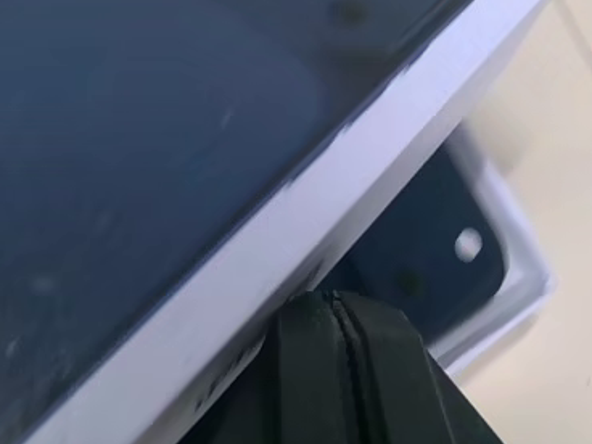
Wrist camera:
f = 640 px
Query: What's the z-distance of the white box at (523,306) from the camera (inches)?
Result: 6.4 in
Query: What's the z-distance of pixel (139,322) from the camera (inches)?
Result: 3.0 in
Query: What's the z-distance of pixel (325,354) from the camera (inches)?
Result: 2.9 in
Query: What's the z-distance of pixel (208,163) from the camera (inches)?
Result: 3.5 in
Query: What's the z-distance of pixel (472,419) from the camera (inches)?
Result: 2.7 in
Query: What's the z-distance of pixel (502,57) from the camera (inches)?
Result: 4.9 in
